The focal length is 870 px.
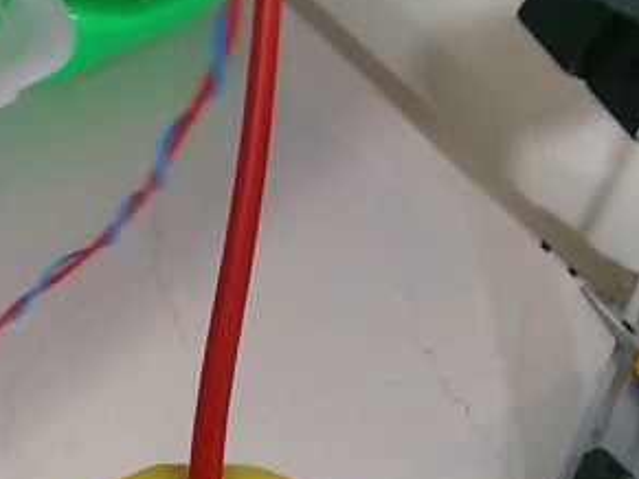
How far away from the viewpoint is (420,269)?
2.018 feet

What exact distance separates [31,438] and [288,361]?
0.162 meters

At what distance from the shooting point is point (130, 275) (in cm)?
47.7

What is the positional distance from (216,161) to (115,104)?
7.6 cm

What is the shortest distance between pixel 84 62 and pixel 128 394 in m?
0.196

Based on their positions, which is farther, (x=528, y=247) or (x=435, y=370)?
(x=528, y=247)

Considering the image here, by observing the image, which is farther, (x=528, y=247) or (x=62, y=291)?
(x=528, y=247)

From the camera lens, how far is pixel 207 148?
1.858ft

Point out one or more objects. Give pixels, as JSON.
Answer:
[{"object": "thin red cable", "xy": [233, 220]}]

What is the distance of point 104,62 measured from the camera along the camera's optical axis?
21.93 inches

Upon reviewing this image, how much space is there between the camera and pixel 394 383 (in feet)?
1.781

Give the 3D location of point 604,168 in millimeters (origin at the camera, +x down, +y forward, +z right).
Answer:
(-59, 741, 230)

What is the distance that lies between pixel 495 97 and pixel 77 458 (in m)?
0.491

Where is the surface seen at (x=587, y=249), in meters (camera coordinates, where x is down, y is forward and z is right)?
(0.007, 0.779, 0.226)

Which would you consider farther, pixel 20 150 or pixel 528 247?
pixel 528 247

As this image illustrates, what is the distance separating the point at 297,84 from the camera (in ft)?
2.161

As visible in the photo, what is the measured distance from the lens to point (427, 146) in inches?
27.67

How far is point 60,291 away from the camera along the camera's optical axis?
0.446m
